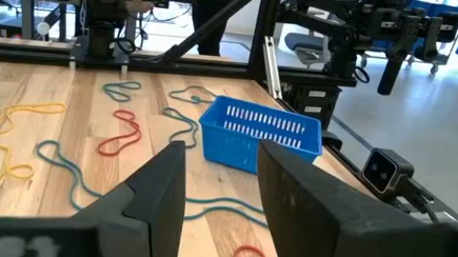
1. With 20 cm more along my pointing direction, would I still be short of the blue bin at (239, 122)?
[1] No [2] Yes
2
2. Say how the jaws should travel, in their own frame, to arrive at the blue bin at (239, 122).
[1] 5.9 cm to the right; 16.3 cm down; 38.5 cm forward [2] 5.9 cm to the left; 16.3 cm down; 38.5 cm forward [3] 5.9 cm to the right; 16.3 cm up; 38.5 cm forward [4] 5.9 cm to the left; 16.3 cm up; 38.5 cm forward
1
